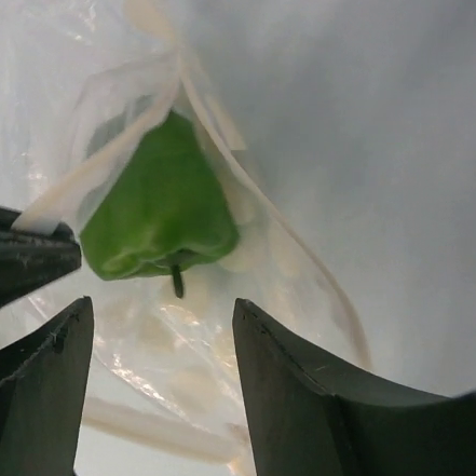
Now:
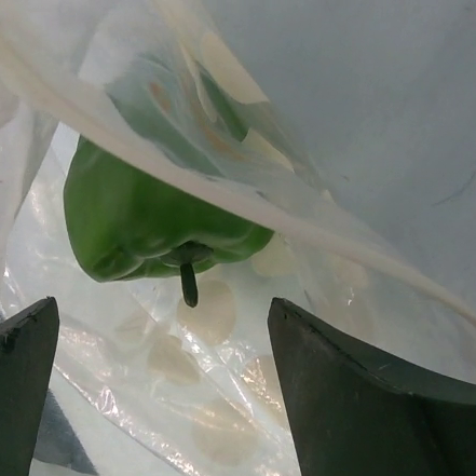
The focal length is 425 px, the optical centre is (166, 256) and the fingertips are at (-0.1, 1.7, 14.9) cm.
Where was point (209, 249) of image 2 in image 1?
[194, 254]
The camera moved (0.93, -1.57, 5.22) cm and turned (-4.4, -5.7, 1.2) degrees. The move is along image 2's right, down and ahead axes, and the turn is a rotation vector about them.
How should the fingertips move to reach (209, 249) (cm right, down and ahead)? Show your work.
In image 1: (194, 254)
Lens distortion: small
Corrected for the turn = (194, 254) rotated by (4.4, 5.7, -1.2) degrees = (237, 220)
Disparity in y = 220 − 249 = -29 px
Pixels from centre = 220 − 256 = -36 px
Depth = (focal length × move down − pixels from centre × move ahead) / disparity = (425 × (-1.57) − (-36) × 5.22) / (-29) = (-667.25 − (-187.92)) / (-29) = -479.33 / (-29) = 16.5 cm
Right of the camera = (x − centre x) × depth / focal length = (209 − 166) × 16.5 / 425 = 1.7 cm
Down from the camera = (y − centre y) × depth / focal length = (249 − 256) × 16.5 / 425 = -0.3 cm
From the fingertips = (right, down, depth) − fingertips = (1.7, -0.3, 16.5) − (-0.1, 1.7, 14.9) = (1.8, -2.0, 1.6) cm
Would the fingertips close on that exact spot? no
